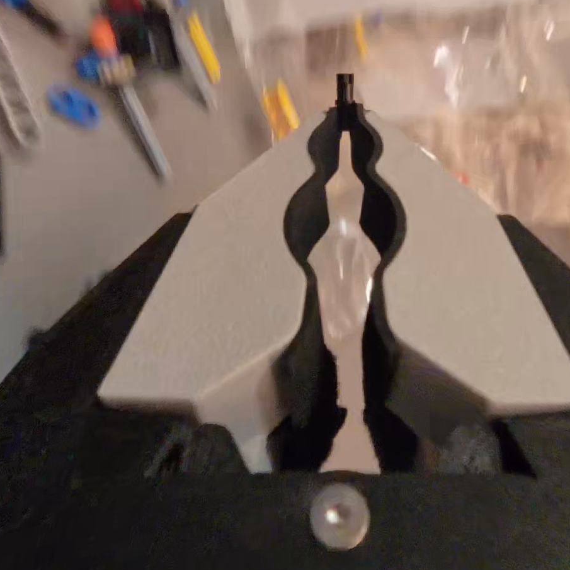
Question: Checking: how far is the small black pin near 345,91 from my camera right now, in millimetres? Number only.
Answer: 132

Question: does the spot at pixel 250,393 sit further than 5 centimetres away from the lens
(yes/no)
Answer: yes

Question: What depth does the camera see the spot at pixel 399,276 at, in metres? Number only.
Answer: 0.082

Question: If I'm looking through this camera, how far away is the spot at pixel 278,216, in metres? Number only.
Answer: 0.094

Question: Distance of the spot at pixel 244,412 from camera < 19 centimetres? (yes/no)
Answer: yes

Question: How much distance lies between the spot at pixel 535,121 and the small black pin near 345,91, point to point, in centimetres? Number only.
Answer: 18.0

